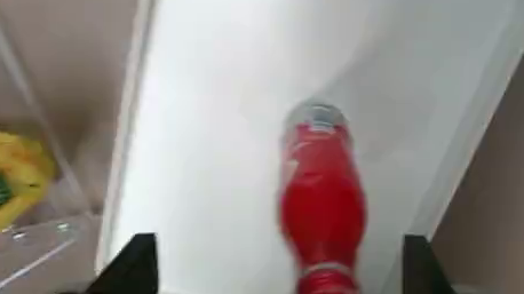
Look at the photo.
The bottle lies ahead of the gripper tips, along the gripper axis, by 9.2 cm.
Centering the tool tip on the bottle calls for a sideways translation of 1.6 cm right.
